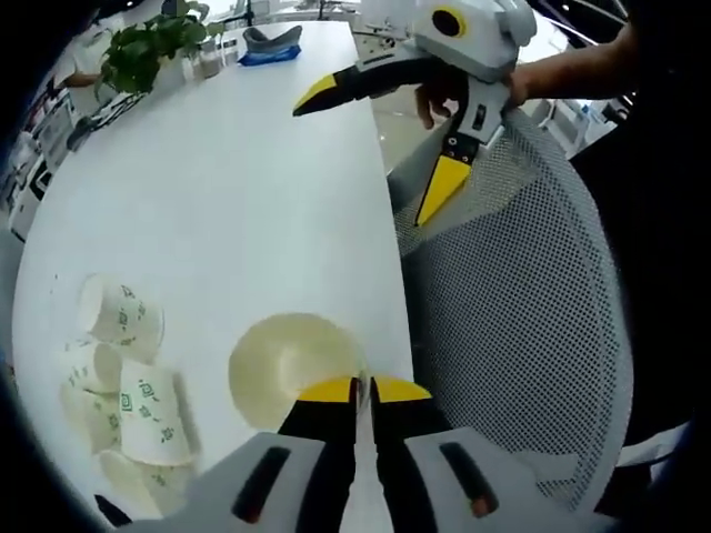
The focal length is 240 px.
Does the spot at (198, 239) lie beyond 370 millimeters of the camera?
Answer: no
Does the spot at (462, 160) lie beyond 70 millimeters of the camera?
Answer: yes
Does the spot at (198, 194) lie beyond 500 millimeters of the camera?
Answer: no
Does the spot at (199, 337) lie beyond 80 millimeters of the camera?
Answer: yes
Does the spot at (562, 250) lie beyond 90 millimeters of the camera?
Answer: yes
